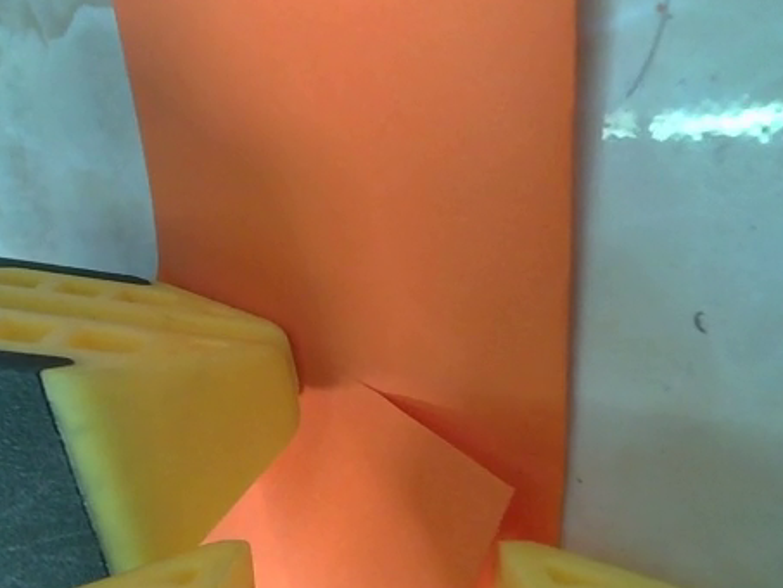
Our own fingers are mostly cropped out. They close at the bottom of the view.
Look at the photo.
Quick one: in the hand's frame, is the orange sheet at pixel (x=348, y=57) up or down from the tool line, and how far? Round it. up: 6 cm
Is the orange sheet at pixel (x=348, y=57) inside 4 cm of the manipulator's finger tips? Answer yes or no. no
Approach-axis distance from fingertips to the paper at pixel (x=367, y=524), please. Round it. 2 cm
